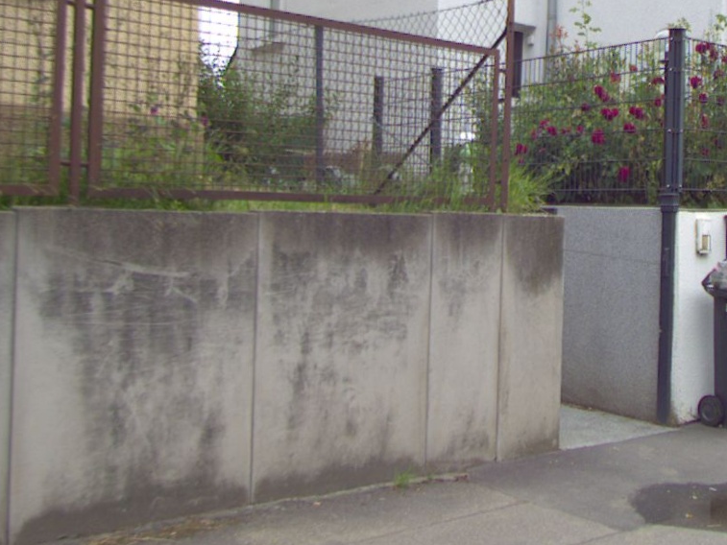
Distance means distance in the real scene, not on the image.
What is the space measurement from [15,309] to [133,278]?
450 millimetres

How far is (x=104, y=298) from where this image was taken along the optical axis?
3847mm

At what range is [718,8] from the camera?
8.27m

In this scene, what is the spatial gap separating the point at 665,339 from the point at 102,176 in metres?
3.78

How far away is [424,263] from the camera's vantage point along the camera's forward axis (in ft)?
15.6

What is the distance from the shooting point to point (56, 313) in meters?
3.73

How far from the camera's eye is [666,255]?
614 cm

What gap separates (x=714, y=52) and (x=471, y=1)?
3342mm

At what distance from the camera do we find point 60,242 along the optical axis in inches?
147

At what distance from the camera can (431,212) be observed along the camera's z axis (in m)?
4.84

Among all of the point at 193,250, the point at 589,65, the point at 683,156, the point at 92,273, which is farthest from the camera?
the point at 589,65

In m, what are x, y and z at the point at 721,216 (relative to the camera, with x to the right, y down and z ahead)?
(2.44, -0.36, 6.29)

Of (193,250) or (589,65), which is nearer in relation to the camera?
(193,250)

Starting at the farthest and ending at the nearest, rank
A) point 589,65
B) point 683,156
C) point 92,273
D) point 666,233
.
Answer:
1. point 589,65
2. point 683,156
3. point 666,233
4. point 92,273

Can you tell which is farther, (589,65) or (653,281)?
(589,65)

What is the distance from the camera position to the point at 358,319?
15.0 ft

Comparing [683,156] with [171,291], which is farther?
[683,156]

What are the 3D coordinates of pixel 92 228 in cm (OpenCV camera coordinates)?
(-103, -17, 380)

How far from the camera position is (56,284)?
373 cm

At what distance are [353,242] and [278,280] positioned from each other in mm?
450

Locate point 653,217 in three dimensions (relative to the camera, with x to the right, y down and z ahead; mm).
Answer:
(1939, -354, 6203)

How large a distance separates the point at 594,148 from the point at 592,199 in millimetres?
767

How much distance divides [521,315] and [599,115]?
260 cm
